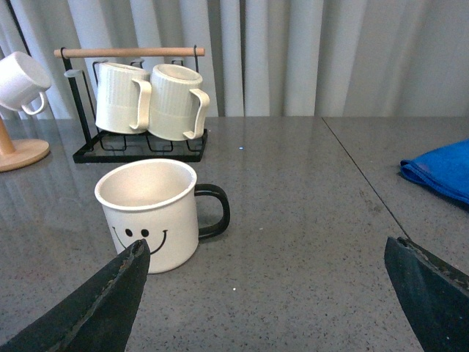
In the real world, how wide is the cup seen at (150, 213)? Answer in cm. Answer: 11.5 cm
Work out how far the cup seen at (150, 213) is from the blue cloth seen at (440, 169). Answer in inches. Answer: 16.4 in
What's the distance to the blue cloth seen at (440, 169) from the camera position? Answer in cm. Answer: 42.5 cm
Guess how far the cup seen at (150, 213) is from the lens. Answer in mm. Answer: 249 mm
